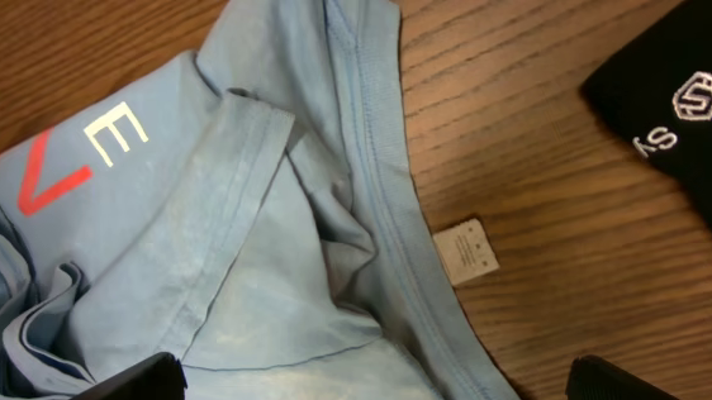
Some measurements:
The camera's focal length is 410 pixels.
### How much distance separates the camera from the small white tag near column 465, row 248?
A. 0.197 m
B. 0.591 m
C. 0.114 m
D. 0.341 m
A

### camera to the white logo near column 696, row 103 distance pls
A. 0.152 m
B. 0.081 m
A

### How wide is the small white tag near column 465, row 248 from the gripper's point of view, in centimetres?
2.3 cm

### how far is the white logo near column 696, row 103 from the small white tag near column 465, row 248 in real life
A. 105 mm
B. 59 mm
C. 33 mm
A

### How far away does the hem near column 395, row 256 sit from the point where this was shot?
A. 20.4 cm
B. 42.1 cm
A

